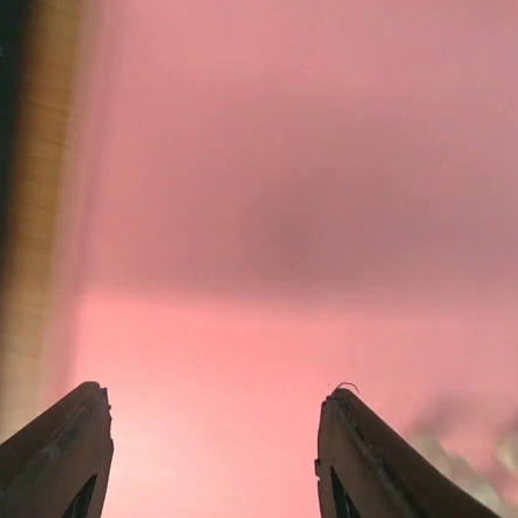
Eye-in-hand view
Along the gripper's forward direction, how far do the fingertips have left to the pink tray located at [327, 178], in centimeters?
11.6 centimeters.
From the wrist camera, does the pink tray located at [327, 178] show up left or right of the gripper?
Right.
